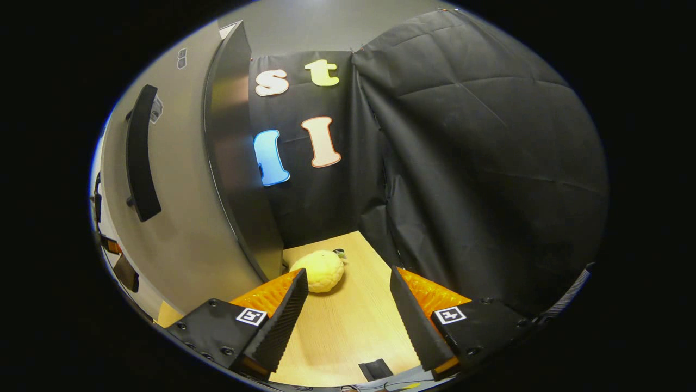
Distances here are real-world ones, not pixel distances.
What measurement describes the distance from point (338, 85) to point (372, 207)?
2.822 feet

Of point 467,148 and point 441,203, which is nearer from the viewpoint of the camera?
point 467,148

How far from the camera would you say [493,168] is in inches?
15.51

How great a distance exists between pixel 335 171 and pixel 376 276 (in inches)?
25.31

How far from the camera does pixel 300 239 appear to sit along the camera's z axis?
3.019ft

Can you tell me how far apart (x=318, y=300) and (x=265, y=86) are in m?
1.106

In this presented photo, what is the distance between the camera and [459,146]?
1.597ft

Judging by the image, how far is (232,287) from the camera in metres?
0.223

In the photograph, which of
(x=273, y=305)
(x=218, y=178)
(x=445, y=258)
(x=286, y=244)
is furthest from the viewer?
(x=286, y=244)

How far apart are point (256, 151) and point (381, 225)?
0.805 meters

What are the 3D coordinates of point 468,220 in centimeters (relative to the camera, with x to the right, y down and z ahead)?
(44.7, 8.5, 53.2)

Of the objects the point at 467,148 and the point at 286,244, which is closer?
the point at 467,148

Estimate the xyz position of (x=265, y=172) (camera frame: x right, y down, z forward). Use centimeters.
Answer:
(-38.8, -14.6, 73.1)

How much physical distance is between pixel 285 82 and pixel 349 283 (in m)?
1.123

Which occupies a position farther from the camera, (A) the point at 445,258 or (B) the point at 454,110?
(A) the point at 445,258

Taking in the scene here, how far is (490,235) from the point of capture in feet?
1.487

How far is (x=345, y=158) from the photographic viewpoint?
942 mm

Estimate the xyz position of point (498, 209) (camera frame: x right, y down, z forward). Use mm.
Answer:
(493, 35, 414)

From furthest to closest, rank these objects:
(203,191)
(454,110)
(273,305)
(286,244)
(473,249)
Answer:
(286,244), (473,249), (454,110), (203,191), (273,305)

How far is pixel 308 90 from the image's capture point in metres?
0.766

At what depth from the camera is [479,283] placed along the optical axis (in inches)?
18.94

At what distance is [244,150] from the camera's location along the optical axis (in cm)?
41.2

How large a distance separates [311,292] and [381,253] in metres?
0.590
